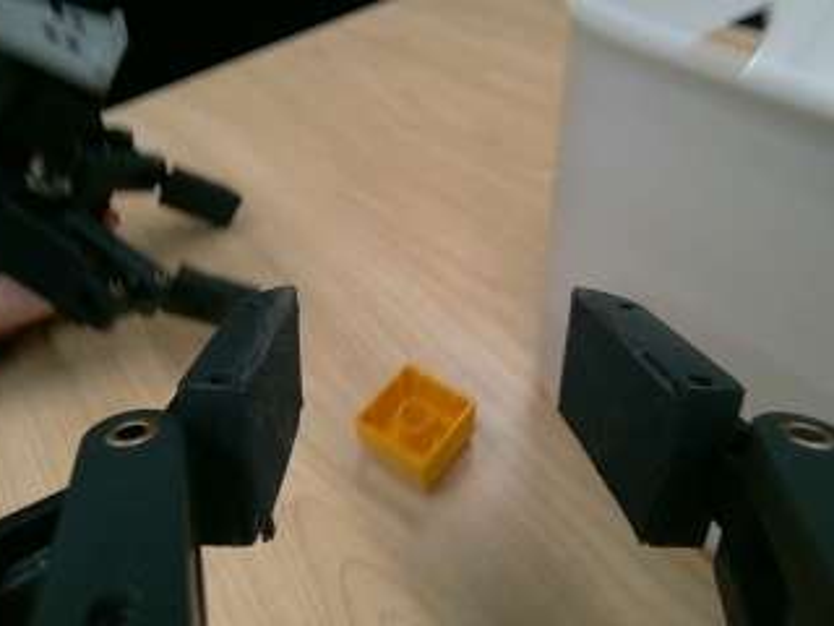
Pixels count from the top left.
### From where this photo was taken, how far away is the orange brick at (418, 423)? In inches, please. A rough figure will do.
The camera is separated from the orange brick at (418, 423) by 8 inches.

